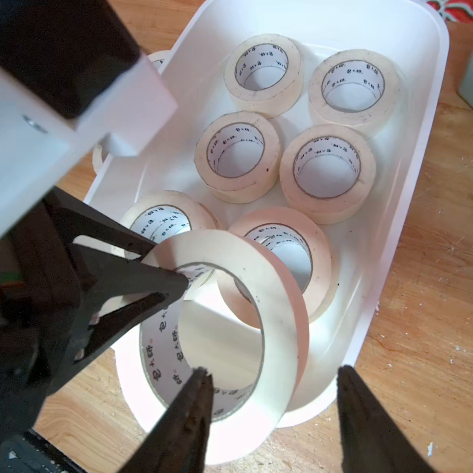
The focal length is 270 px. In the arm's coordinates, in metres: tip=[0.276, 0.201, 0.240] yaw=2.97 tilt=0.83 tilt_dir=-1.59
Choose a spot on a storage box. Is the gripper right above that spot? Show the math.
Storage box: pixel (431, 101)
Going straight down, the gripper lands at: (288, 367)
Gap right in the picture ≈ 0.138 m
Gap up in the picture ≈ 0.222 m
Picture right, in the arm's axes = (cos(yaw), sin(yaw)) = (cos(2.97), sin(2.97)) = (-0.985, 0.171)
Picture up, in the arm's axes = (-sin(yaw), cos(yaw)) = (-0.171, -0.985)
Move = gap right × picture right + gap up × picture up = 0.138 × (-0.985, 0.171) + 0.222 × (-0.171, -0.985) = (-0.174, -0.195) m
New position = tip + move = (0.276, 0.201) + (-0.174, -0.195) = (0.102, 0.006) m
Length of the move = √((-0.174)² + (-0.195)²) = 0.261 m
Lined up (within 0.02 m)? 0.261 ≥ 0.02, so no
